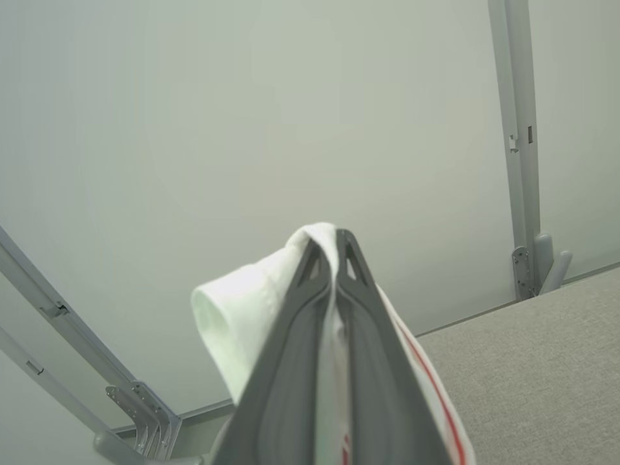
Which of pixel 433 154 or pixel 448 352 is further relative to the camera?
pixel 433 154

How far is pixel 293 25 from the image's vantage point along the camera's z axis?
478 millimetres

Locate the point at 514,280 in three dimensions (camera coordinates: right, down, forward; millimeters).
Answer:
(489, 116, 736)

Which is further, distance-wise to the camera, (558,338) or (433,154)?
(433,154)

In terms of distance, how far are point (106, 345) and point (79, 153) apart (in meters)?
0.45

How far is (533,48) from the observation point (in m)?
0.52

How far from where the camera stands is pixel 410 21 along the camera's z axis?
48.6cm

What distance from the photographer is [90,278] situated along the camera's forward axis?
0.65m

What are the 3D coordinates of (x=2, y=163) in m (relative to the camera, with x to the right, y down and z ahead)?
(-0.533, -0.119, 0.539)

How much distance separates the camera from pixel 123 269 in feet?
2.13

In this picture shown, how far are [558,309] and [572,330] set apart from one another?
0.04 m

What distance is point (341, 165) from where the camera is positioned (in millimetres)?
588

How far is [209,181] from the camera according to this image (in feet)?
1.91

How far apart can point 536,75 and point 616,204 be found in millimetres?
381

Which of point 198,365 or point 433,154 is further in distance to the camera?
point 198,365

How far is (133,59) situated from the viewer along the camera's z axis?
0.48m

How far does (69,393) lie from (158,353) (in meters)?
0.18

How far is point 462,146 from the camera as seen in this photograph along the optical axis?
1.921 feet

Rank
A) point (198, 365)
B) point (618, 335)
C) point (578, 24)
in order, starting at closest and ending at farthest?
point (618, 335)
point (578, 24)
point (198, 365)

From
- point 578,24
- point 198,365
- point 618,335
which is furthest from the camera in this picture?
point 198,365

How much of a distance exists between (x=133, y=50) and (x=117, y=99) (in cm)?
8.3

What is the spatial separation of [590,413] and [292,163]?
1.698 ft

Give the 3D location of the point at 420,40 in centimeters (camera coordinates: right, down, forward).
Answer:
(18.2, -31.7, 50.0)
